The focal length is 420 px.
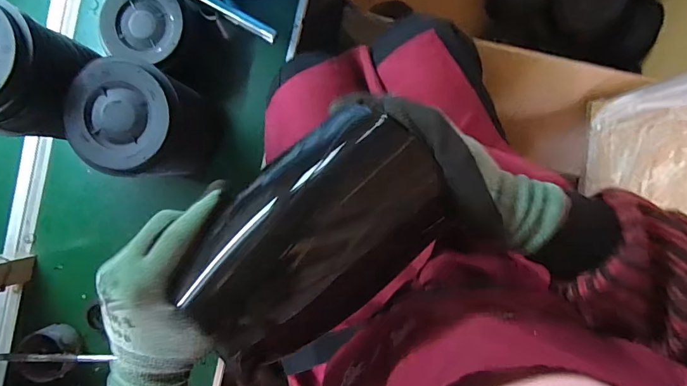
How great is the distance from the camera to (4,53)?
36.5cm

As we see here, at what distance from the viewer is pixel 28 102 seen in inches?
15.77

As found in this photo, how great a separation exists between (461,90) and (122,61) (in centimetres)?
37.0

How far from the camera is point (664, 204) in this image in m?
0.644

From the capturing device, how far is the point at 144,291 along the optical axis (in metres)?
0.249

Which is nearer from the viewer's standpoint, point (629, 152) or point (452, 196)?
point (452, 196)

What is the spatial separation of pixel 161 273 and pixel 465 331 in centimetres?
20.1

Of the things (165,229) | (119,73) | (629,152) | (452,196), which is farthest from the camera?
(629,152)

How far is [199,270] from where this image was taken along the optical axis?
10.58 inches

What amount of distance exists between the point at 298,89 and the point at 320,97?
1.17 inches

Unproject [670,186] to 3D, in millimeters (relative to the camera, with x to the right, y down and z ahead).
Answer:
(457, -8, 638)

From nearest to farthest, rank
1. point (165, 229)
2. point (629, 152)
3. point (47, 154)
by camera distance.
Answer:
point (165, 229) < point (47, 154) < point (629, 152)

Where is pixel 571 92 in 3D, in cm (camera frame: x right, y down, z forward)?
(34.3, -15.2, 68.2)

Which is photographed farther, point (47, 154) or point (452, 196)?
point (47, 154)

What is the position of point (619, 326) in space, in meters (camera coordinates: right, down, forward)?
(0.204, 0.100, 0.332)

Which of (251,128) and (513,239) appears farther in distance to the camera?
(251,128)

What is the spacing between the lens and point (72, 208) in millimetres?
608

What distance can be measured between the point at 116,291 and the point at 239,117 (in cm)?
40.0

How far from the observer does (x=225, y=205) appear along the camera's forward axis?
290mm

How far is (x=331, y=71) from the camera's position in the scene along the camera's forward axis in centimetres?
53.3

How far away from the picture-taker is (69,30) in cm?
56.9

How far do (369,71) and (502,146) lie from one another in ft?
0.619

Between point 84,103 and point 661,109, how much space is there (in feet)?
2.424
